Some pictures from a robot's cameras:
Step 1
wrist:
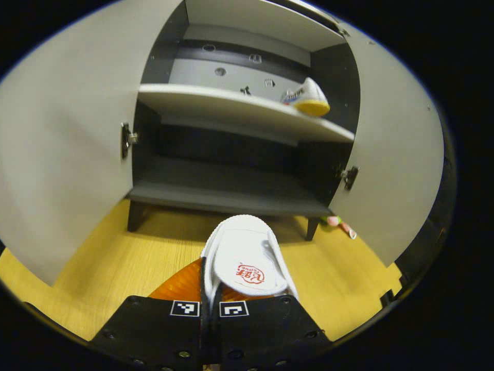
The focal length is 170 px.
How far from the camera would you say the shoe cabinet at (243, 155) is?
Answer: Depth: 50.9 cm.
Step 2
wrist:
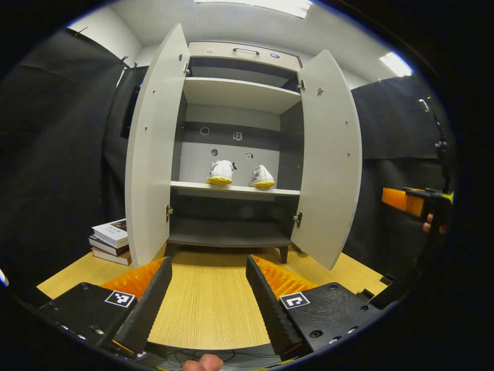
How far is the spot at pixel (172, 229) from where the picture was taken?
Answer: About 52.8 cm.
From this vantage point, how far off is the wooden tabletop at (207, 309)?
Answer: Maybe 29.5 cm.
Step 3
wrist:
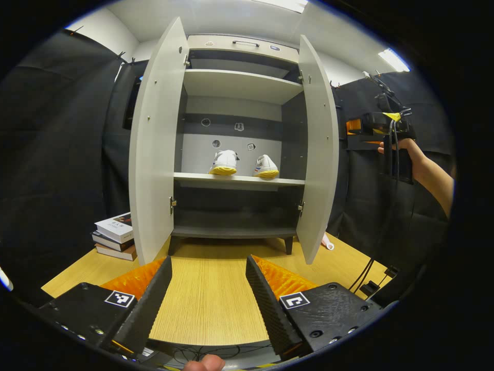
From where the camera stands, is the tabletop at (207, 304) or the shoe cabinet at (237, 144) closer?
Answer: The tabletop is closer to the camera.
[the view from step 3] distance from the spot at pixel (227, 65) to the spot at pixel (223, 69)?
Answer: approx 4.4 cm
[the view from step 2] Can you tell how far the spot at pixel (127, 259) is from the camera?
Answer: Somewhere near 39.6 cm.
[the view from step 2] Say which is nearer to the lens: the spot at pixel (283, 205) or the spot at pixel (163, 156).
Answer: The spot at pixel (163, 156) is closest.
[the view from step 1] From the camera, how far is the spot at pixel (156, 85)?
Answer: About 17.2 cm from the camera.
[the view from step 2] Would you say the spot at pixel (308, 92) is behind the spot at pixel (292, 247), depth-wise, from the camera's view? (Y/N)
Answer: N
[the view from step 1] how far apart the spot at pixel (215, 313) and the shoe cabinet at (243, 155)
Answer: Approximately 48.7 cm.
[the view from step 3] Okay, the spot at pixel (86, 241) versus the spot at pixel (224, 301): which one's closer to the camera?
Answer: Pretty sure it's the spot at pixel (224, 301).
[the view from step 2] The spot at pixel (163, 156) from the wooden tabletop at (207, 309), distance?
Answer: Around 46.5 cm.
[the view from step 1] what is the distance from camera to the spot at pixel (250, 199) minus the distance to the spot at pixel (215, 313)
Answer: The spot at pixel (250, 199) sits 26.4 cm further back.
